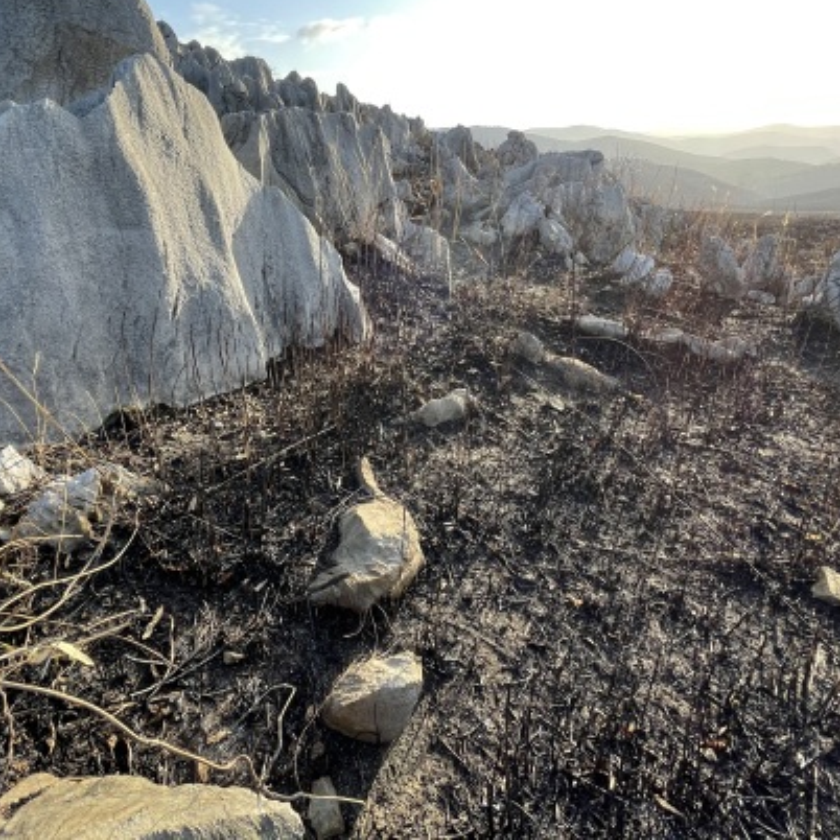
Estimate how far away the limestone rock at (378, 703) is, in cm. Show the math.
Edge pixels: (324, 698), (420, 698)
Real size ~ 28.1 cm
Apparent size = 420 - 324 = 96 px
Focal length ~ 640 px
Depth = focal length * real size / apparent size = 640 * 28.1 / 96 = 187.3 cm
